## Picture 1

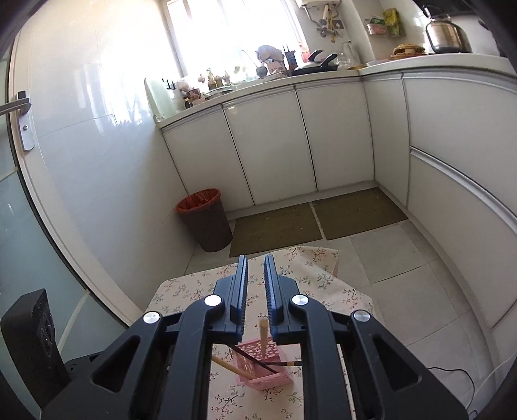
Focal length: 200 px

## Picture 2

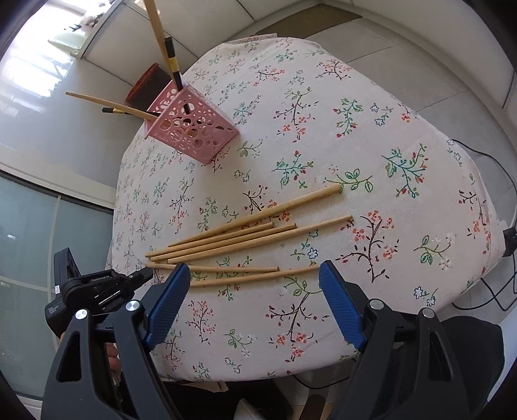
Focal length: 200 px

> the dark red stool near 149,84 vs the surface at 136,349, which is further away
the dark red stool near 149,84
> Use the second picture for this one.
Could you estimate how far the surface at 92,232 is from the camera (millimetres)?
414 mm
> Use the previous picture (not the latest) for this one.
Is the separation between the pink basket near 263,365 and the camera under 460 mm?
yep
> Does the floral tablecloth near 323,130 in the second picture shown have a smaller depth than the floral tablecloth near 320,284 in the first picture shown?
yep
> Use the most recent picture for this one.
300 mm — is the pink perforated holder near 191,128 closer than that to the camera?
yep
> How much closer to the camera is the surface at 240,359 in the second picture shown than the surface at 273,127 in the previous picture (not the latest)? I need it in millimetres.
839 mm
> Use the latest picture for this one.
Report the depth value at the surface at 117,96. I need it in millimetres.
756 mm
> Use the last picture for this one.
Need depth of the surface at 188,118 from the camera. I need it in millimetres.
202 mm
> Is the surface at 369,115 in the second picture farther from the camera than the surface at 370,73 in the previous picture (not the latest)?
nope
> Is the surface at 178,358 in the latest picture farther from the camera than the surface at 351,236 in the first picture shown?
nope
